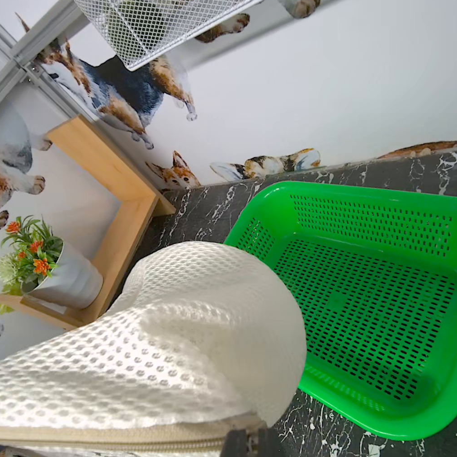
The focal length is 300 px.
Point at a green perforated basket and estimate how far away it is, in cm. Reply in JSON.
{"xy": [393, 265], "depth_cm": 45.9}
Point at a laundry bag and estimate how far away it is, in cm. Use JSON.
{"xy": [125, 397], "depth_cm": 10.7}
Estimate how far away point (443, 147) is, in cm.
54.2
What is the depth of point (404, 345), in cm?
40.1
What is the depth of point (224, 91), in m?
0.592
